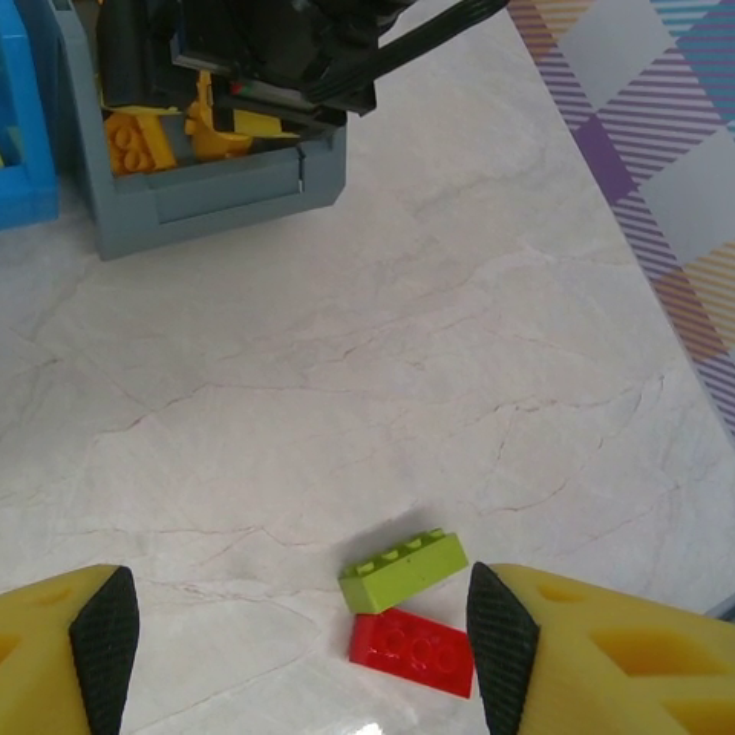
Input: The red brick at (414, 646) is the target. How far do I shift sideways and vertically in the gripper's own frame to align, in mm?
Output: 61 to the right and 195 down
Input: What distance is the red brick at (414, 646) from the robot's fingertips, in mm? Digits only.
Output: 253
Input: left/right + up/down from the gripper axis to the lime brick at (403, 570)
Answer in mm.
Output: 55 to the right and 160 down
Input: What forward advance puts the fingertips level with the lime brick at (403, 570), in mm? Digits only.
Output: 168
